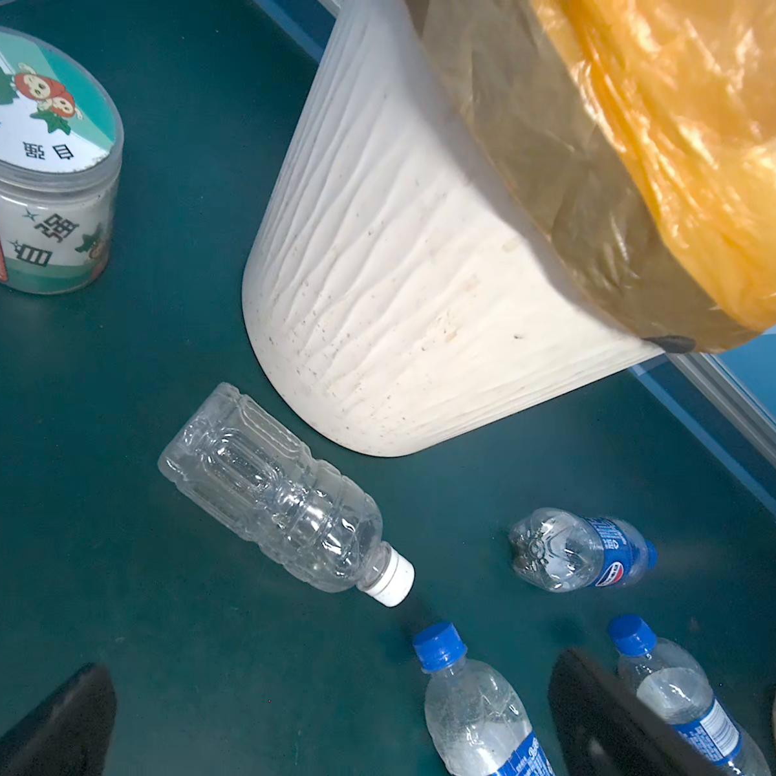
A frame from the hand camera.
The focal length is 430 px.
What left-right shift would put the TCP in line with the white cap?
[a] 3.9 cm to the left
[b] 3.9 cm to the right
b
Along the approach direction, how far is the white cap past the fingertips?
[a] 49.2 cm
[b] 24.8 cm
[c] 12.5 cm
c
